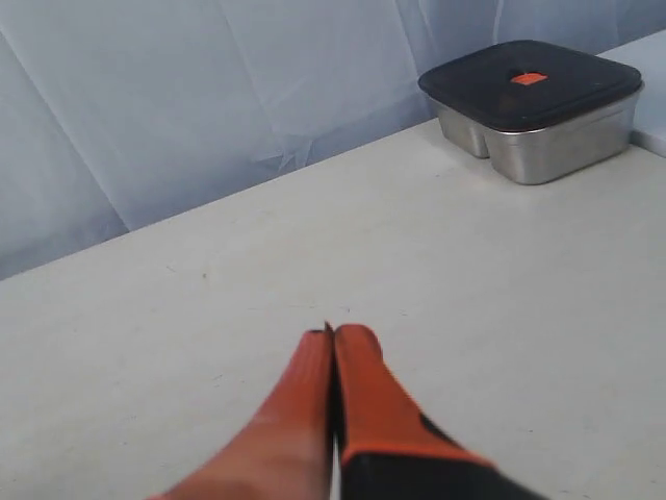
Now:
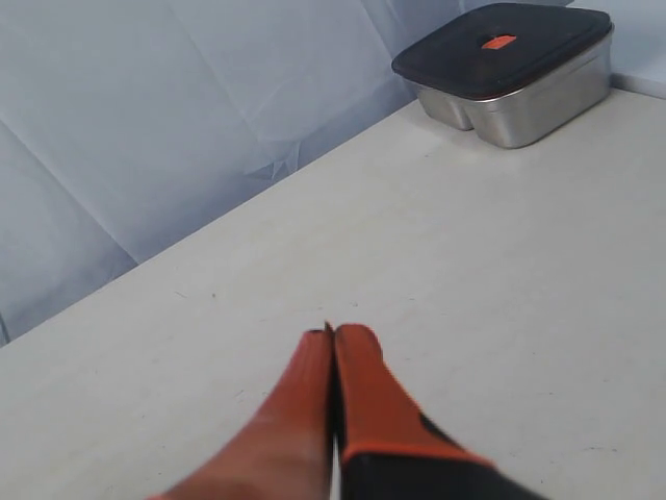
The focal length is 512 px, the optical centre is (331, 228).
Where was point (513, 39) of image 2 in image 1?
[543, 78]
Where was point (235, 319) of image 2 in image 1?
[224, 302]
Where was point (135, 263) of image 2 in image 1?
[127, 229]
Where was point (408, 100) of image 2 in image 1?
[426, 118]
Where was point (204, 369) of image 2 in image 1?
[185, 347]
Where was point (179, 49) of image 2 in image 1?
[212, 25]
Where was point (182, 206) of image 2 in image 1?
[185, 181]
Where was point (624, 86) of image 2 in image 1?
[643, 144]
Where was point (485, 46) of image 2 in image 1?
[514, 80]
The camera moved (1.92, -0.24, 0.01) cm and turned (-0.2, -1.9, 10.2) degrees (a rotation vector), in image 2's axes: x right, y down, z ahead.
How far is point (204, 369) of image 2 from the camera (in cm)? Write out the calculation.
In image 1: (185, 347)
Lens distortion: small
With the camera's turn undone = (185, 347) rotated by (0.2, 1.9, -10.2) degrees = (226, 366)
Shift in x = 226 - 204 = 22 px
Pixels from centre = 226 - 331 = -105 px
Depth = (focal length * move right - pixels from centre * move ahead) / shift = (512 * 1.92 - (-105) * 0.01) / 22 = (983.04 - (-1.05)) / 22 = 984.09 / 22 = 44.7 cm
